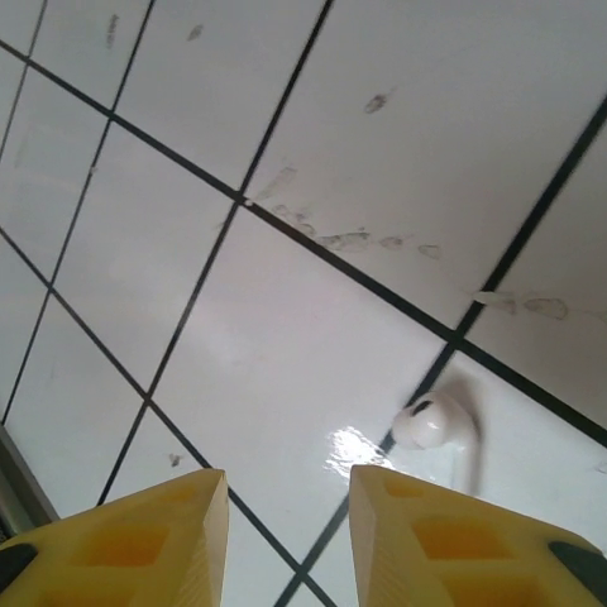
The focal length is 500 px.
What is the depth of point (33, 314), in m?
0.288
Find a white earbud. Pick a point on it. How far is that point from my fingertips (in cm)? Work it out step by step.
Where the fingertips would meet: pixel (288, 493), depth ≈ 9.3 cm
White earbud: pixel (434, 423), depth ≈ 14.9 cm
Ahead = object depth - fingertip depth = 14.9 - 9.3 = 5.6 cm
Right of the fingertips ≈ 4.5 cm
Down from the fingertips ≈ 0.0 cm
Total distance = √(ahead² + right² + down²) = √(5.6² + 4.5² + 0.0²) = 7.2 cm
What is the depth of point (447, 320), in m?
0.148
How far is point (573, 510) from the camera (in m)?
0.128
